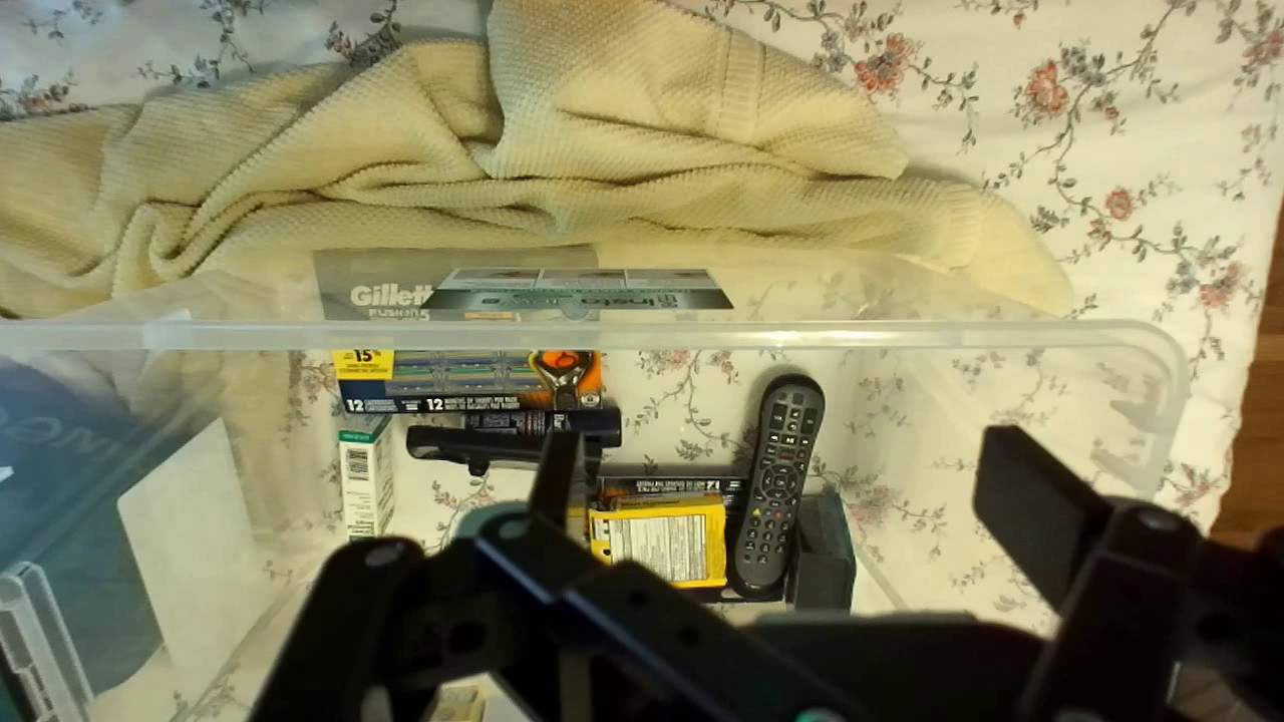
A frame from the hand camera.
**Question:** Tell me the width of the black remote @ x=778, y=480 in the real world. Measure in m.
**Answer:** Somewhere near 0.042m.

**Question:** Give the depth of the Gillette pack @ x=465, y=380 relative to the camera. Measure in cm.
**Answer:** Somewhere near 56.6cm.

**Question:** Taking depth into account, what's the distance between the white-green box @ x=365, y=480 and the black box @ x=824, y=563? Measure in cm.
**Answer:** Close to 36.2cm.

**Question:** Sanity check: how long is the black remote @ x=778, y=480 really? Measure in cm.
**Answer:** About 19.1cm, I think.

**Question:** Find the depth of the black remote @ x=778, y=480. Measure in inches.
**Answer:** It's about 23.0in away.

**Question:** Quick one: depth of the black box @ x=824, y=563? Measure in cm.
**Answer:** Estimated at 55.9cm.

